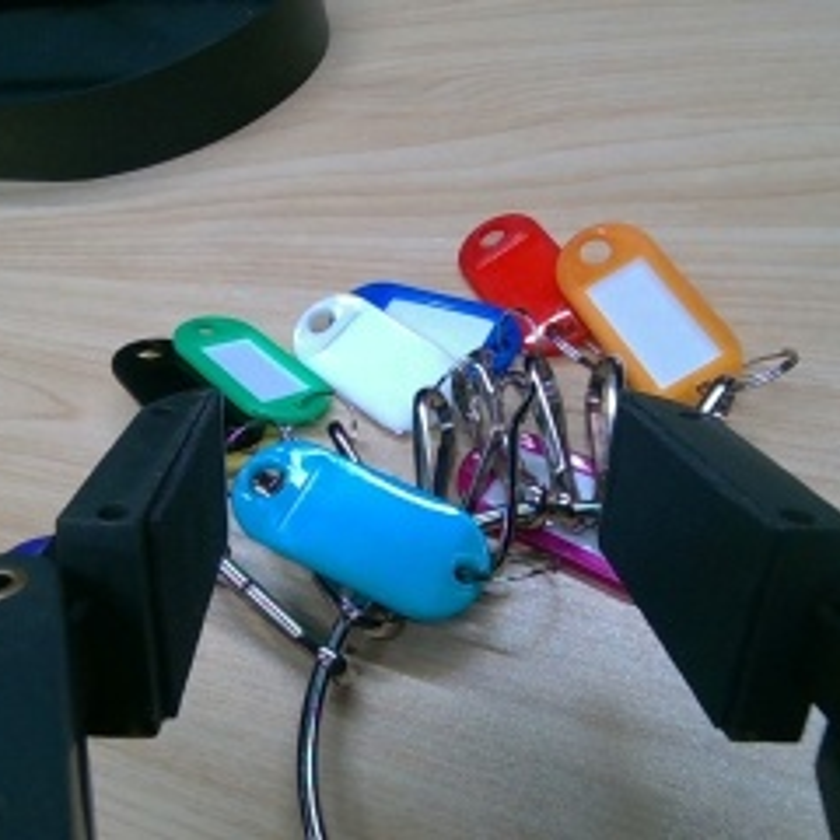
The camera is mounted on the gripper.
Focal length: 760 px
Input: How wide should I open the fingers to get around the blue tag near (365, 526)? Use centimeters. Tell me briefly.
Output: To fit around the blue tag near (365, 526), the fingers should spread 2.0 cm.
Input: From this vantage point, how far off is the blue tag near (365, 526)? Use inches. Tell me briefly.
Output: The blue tag near (365, 526) is at a depth of 5.2 in.
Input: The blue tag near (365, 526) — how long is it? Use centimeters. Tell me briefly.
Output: The physical length of the blue tag near (365, 526) comes to roughly 4.8 cm.
